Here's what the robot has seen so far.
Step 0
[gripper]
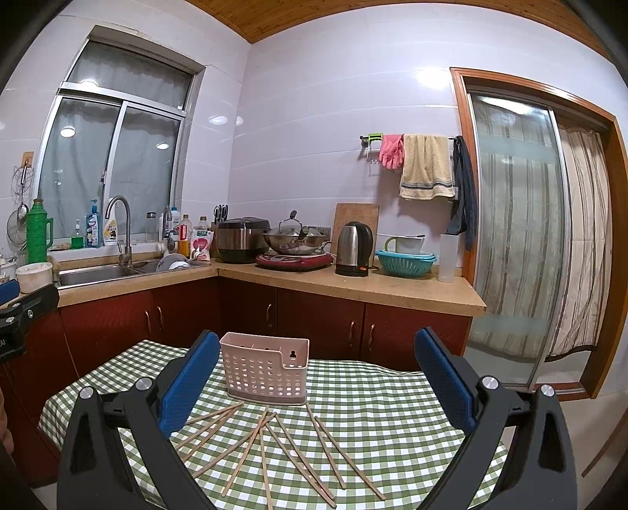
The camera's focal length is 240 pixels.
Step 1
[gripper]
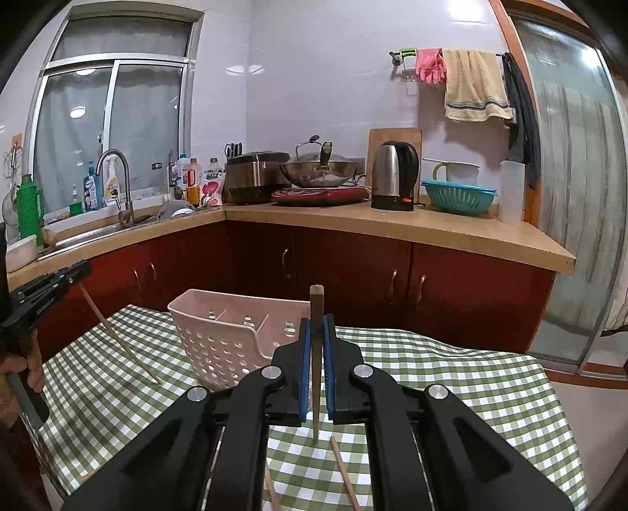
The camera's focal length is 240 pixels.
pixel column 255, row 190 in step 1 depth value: 988 millimeters.
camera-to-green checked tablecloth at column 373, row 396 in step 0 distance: 508 millimeters.
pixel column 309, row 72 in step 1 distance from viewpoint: 1078 millimeters.
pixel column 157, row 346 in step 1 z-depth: 395 millimeters.
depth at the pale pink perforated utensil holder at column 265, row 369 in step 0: 458 millimeters.
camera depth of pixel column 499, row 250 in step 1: 396 millimeters.
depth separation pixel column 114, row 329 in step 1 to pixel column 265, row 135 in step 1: 983 millimeters.
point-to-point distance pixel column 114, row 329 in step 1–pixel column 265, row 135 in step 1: 1424 millimeters.
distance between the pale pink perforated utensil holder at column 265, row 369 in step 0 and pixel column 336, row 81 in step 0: 1719 millimeters.
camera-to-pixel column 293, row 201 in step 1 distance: 838 millimeters.
